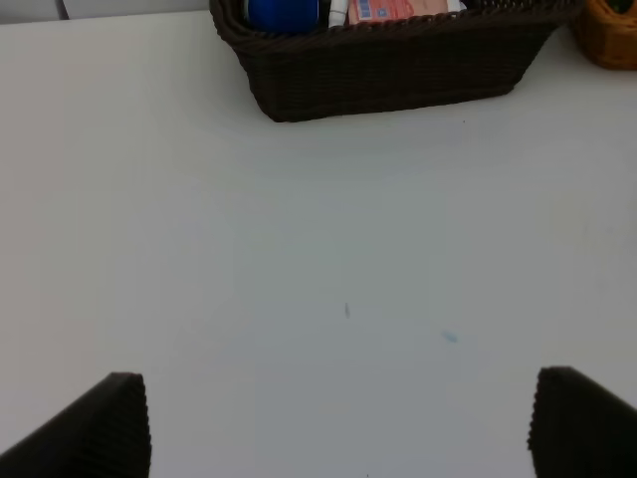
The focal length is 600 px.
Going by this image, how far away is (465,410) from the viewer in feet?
1.170

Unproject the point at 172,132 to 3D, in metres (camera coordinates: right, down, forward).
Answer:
(-0.121, -0.086, 0.509)

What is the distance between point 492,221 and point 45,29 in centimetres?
46.2

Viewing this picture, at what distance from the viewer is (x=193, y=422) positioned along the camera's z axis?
1.152ft

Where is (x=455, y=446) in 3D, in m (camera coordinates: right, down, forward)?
(0.078, 0.119, 0.343)

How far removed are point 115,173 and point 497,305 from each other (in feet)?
0.992

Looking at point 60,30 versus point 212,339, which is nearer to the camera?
point 212,339

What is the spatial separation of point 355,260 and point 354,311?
0.042 metres

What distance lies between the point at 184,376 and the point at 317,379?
8.0cm

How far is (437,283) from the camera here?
41.4cm

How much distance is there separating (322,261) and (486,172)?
157mm

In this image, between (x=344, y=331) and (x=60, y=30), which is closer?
(x=344, y=331)

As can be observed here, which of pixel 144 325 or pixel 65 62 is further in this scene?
pixel 65 62

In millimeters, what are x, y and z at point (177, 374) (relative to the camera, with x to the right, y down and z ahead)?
(-85, 85, 370)

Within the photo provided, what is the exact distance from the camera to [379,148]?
499mm

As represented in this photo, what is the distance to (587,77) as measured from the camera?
55.9 centimetres

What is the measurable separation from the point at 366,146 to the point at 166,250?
0.184m

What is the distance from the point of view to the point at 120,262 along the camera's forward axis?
0.423m

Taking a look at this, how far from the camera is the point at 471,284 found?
41.4 centimetres

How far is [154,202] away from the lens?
0.459 meters

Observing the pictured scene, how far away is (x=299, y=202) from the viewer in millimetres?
461
